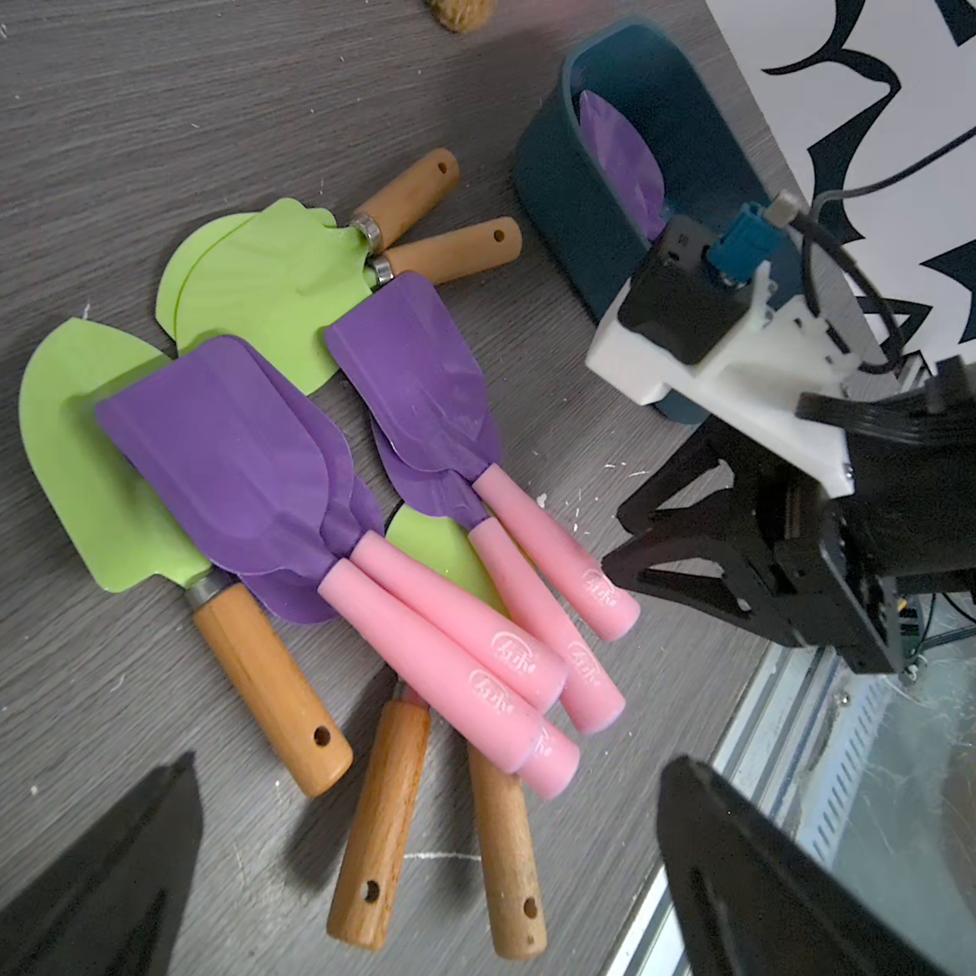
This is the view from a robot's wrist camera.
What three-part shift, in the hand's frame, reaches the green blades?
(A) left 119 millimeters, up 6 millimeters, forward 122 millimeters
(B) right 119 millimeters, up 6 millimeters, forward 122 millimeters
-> (A) left 119 millimeters, up 6 millimeters, forward 122 millimeters
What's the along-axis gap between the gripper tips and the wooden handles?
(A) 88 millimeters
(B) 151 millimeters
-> (A) 88 millimeters
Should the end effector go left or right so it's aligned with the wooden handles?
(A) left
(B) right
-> (A) left
